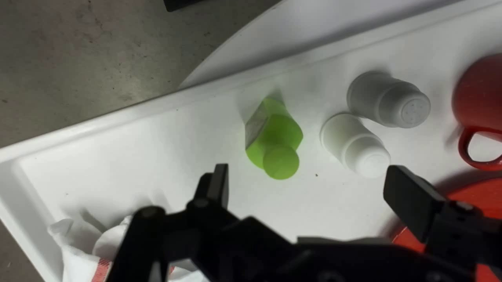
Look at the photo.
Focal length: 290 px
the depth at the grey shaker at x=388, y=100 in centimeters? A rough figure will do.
21 cm from the camera.
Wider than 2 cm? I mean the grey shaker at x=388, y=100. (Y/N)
Y
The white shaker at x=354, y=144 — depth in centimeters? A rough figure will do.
The white shaker at x=354, y=144 sits about 23 cm away.
